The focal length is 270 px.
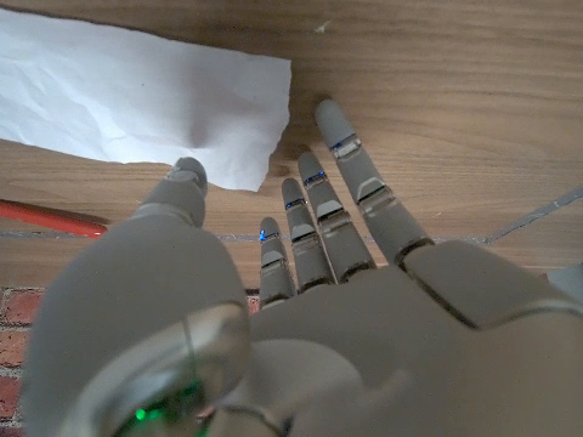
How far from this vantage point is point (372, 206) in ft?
0.357

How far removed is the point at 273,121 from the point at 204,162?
6.2 centimetres

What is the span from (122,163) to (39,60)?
7.4 centimetres

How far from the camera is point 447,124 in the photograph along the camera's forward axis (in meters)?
0.171

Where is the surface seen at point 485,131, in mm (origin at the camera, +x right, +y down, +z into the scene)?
(124, -51, 178)

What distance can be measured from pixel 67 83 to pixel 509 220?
38.7 centimetres

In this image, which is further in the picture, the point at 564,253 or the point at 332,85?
the point at 564,253

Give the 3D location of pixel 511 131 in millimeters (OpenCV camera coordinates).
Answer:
(142, -51, 178)

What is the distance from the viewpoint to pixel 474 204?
0.859 ft

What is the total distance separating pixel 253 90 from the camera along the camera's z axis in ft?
0.478

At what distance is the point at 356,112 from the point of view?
0.160 meters

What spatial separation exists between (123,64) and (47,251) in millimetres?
340

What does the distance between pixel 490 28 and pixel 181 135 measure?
0.167m

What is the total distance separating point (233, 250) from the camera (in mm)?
361

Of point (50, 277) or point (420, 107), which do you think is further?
point (50, 277)

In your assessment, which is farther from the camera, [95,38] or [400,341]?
[95,38]

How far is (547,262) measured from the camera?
439mm

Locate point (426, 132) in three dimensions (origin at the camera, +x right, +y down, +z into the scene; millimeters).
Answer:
(87, -50, 177)

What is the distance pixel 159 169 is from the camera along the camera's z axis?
0.659ft

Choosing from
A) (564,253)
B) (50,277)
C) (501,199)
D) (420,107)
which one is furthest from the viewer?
(50,277)

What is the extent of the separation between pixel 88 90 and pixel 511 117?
240 millimetres

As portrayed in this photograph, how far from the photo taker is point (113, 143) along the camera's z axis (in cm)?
17.4

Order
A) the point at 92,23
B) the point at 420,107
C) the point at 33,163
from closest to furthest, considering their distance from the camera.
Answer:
the point at 92,23 → the point at 420,107 → the point at 33,163
